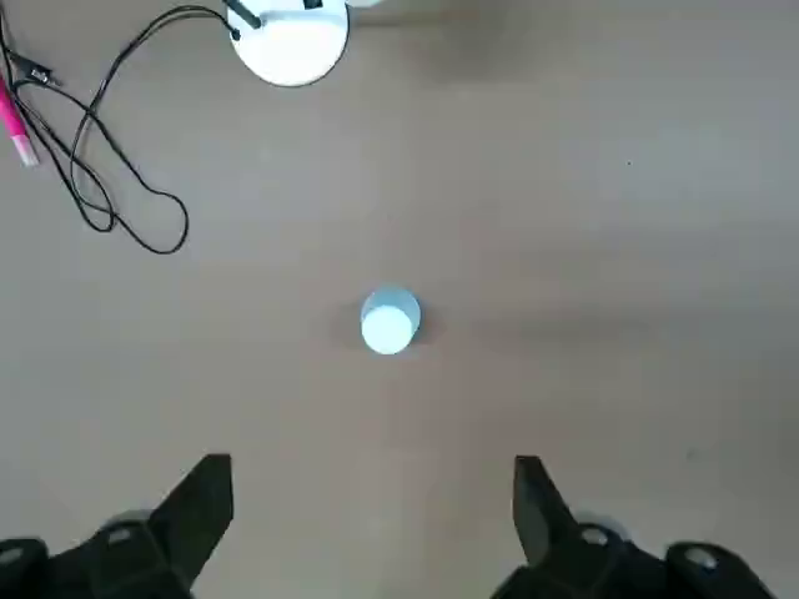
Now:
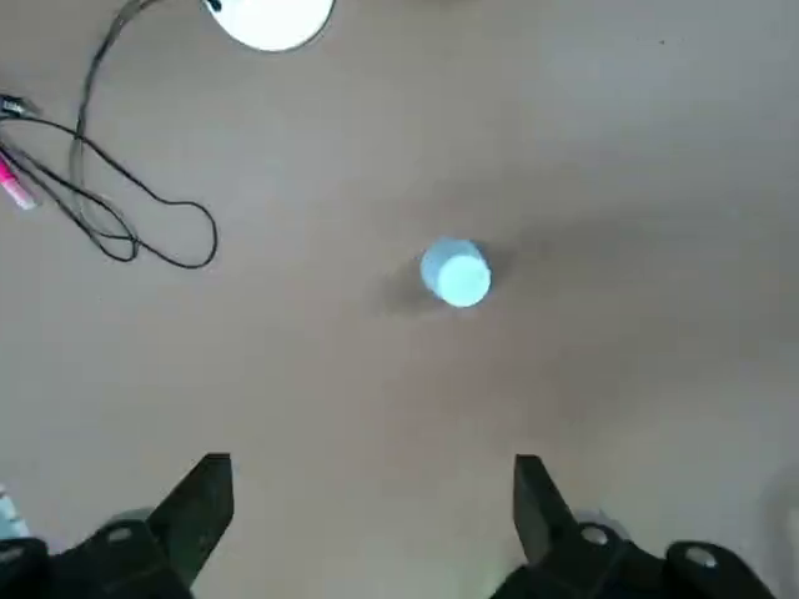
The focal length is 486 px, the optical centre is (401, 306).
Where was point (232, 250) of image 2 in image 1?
[198, 247]
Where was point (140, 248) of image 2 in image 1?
[117, 224]
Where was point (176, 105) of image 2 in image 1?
[181, 109]
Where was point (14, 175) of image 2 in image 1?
[26, 133]
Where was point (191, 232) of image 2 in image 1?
[165, 221]
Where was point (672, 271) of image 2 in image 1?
[595, 372]
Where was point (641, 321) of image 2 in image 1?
[556, 411]
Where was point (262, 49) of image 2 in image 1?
[267, 81]
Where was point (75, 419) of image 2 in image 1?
[18, 360]
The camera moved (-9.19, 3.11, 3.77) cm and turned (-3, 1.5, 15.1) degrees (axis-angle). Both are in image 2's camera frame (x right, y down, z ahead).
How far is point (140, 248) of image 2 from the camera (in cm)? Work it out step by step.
Match in image 1: (117, 224)
Lens distortion: small
Without the rotation = (117, 224) rotated by (3, -1.5, -15.1) degrees = (83, 277)
Parallax in x = 83 - 140 = -57 px
Pixels from centre = 83 - 401 = -318 px
Depth = (focal length × move right - pixels from centre × move ahead) / parallax = (486 × (-9.19) - (-318) × 3.77) / (-57) = (-4466.34 - (-1198.86)) / (-57) = -3267.48 / (-57) = 57.3 cm
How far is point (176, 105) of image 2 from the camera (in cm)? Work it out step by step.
Match in image 1: (181, 109)
Lens distortion: small
Without the rotation = (181, 109) rotated by (3, -1.5, -15.1) degrees = (112, 145)
Parallax in x = 112 - 176 = -64 px
Pixels from centre = 112 - 401 = -289 px
Depth = (focal length × move right - pixels from centre × move ahead) / parallax = (486 × (-9.19) - (-289) × 3.77) / (-64) = (-4466.34 - (-1089.53)) / (-64) = -3376.81 / (-64) = 52.8 cm
